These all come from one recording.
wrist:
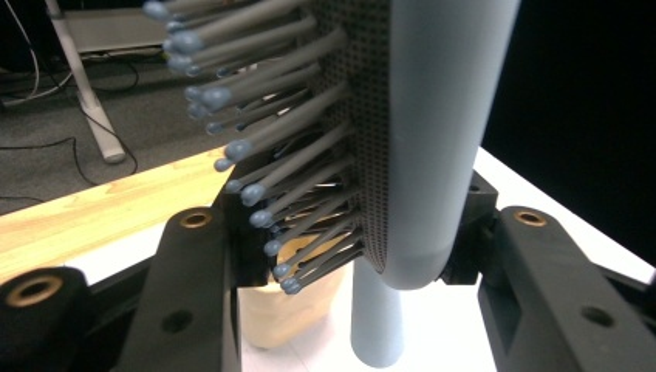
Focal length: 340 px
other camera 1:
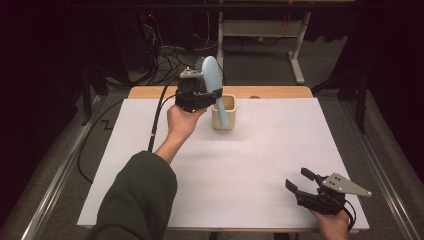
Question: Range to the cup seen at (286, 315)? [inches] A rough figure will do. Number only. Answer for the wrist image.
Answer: 9

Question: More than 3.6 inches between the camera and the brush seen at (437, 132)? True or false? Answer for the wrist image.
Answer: False

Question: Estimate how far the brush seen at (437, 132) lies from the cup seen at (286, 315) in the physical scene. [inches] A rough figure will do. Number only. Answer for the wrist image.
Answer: 8

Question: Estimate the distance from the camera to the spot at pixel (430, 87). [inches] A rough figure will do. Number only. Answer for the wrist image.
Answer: 2

